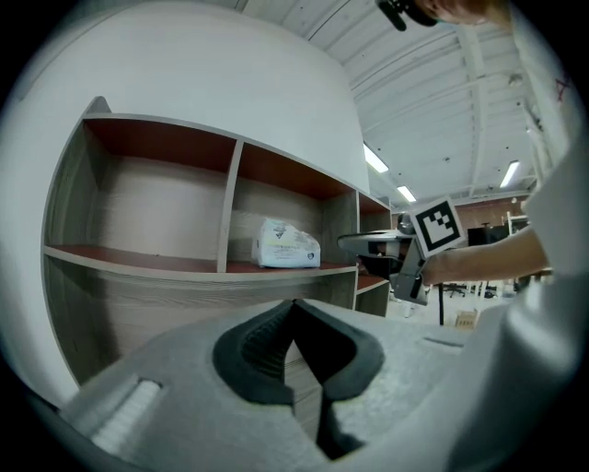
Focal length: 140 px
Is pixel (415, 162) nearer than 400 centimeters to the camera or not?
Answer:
yes
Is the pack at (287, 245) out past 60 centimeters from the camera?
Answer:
no
